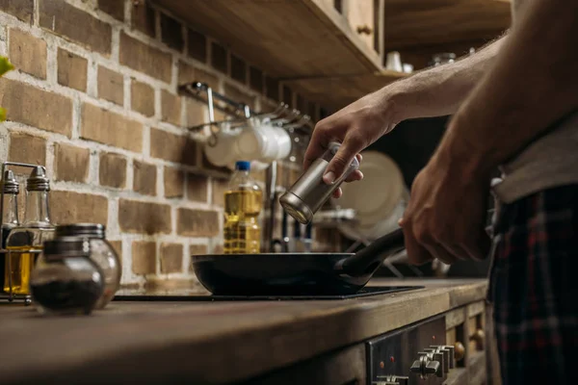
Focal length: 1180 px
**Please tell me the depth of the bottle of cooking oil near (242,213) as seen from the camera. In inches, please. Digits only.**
100.5

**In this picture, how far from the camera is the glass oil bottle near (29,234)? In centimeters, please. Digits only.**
166.2

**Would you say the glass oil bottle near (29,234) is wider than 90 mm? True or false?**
false

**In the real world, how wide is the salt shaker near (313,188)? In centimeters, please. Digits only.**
5.1

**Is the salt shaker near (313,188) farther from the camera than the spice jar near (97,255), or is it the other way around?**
salt shaker

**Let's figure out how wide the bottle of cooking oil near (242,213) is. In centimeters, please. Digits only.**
7.7

